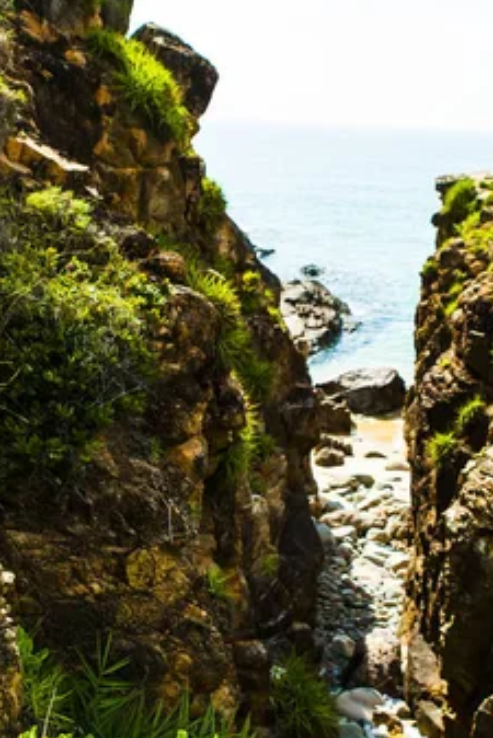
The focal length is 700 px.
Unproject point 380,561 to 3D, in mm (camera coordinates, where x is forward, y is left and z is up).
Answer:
(14791, -2831, -4045)

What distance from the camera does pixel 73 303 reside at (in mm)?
5156

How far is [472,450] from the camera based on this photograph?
904 cm

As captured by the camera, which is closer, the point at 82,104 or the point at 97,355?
the point at 97,355

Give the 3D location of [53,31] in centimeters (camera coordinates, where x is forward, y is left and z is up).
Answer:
(822, 223, 393)

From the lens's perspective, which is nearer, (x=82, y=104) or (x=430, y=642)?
(x=82, y=104)

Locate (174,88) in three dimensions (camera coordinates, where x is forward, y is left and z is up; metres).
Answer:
(9.17, 0.94, 3.68)

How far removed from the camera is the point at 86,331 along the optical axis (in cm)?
509

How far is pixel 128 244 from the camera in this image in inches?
243

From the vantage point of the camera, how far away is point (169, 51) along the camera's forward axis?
36.9ft

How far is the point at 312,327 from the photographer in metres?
35.9

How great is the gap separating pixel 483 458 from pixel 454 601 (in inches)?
59.4

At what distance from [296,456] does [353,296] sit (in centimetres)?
3459

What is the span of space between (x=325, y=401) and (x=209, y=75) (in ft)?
43.6

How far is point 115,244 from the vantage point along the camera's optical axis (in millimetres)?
5939

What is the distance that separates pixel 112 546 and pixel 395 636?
8.31 meters

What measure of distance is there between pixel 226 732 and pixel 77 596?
139 centimetres

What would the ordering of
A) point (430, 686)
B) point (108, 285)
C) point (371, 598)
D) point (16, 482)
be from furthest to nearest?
point (371, 598) → point (430, 686) → point (108, 285) → point (16, 482)

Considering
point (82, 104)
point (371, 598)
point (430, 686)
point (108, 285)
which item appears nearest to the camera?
point (108, 285)

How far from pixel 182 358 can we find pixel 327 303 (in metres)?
33.4

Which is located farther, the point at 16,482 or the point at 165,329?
the point at 165,329

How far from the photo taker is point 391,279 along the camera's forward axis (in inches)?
2028

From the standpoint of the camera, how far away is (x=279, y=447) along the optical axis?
38.5 feet
